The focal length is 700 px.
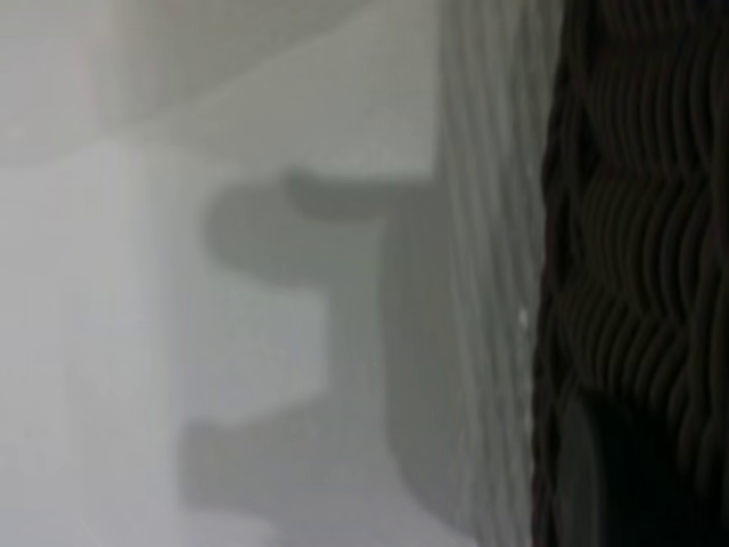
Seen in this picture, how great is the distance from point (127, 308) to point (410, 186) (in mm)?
90

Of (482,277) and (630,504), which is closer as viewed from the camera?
(630,504)

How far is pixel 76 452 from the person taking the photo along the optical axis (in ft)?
0.671

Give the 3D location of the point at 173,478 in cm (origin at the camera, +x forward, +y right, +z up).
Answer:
(20.6, -5.8, -5.8)

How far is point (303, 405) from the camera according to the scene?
21.1 cm

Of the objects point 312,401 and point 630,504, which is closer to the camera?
point 630,504

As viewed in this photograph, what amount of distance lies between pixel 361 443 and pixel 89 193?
10.8 centimetres

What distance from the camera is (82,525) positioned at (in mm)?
205

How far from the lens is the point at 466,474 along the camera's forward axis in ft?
0.713

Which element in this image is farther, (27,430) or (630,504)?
(27,430)

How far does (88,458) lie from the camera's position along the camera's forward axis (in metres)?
0.205

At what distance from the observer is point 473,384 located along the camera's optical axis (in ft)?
0.707

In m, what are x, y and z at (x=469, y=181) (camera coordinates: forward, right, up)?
(0.207, 0.029, 0.030)

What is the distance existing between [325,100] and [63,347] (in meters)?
0.103

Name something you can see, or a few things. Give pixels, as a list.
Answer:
- dark woven wall (638, 228)

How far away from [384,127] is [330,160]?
0.018m

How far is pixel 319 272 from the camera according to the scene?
8.19 inches

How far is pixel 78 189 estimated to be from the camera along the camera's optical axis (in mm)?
198
